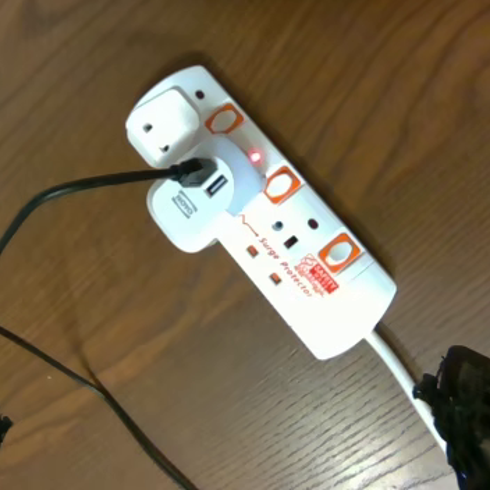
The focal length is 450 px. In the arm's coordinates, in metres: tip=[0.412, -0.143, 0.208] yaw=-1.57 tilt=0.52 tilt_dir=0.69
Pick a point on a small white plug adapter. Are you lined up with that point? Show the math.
Small white plug adapter: at (190, 209)
Going straight down, the gripper lands at: (306, 283)
Error right in the image ≈ -0.063 m
Error up in the image ≈ 0.045 m
Image right, in the arm's axes = (cos(yaw), sin(yaw)) = (cos(-1.57), sin(-1.57)) = (0.001, -1.000)
Image up, in the arm's axes = (-sin(yaw), cos(yaw)) = (1.000, 0.001)
Move = error right × image right + error up × image up = -0.063 × (0.001, -1.000) + 0.045 × (1.000, 0.001) = (0.045, 0.063) m
Target = tip + move = (0.412, -0.143) + (0.045, 0.063) = (0.457, -0.080) m
Distance to move = √(0.045² + 0.063²) = 0.077 m
Lined up (within 0.02 m)? 0.077 ≥ 0.02, so no
